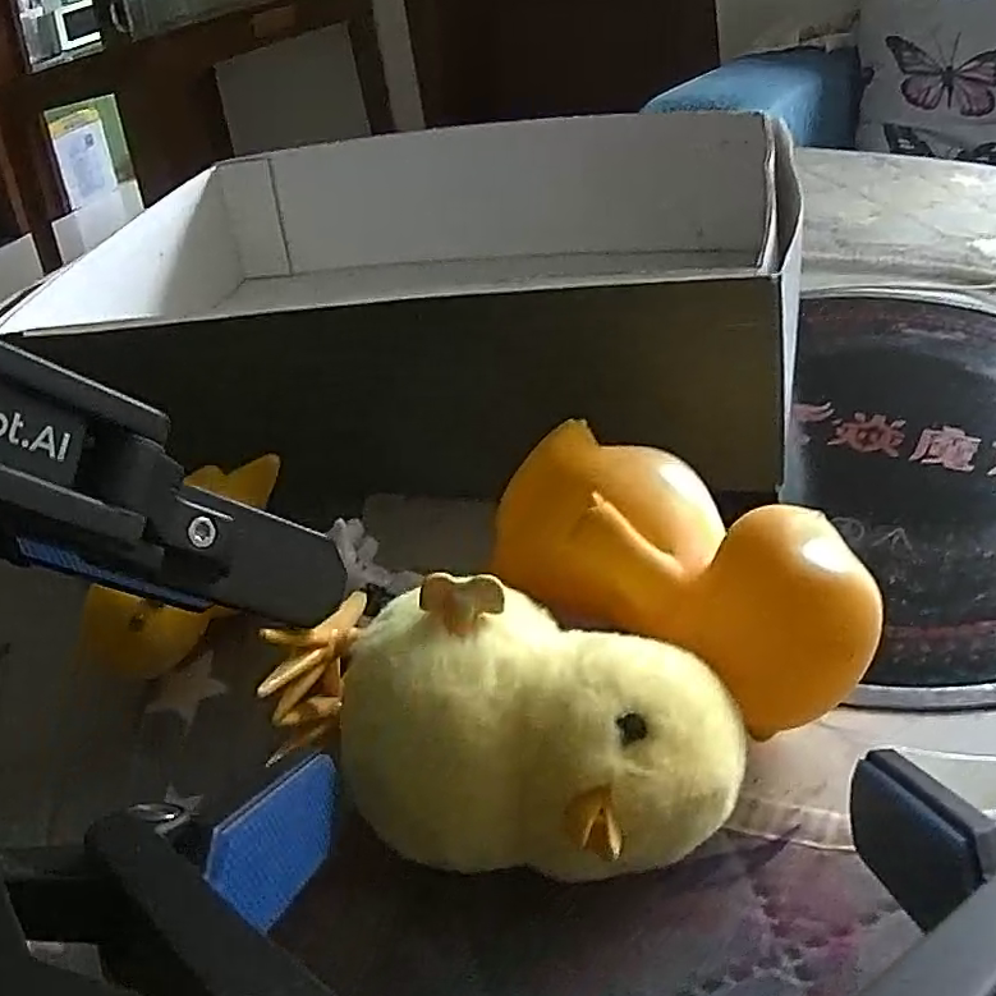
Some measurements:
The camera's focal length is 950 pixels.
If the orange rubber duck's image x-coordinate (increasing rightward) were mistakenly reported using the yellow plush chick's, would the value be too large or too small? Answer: Too small.
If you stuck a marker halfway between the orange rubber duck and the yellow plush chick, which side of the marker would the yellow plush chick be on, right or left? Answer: Left.
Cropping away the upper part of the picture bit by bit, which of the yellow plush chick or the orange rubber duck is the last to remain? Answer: The yellow plush chick.
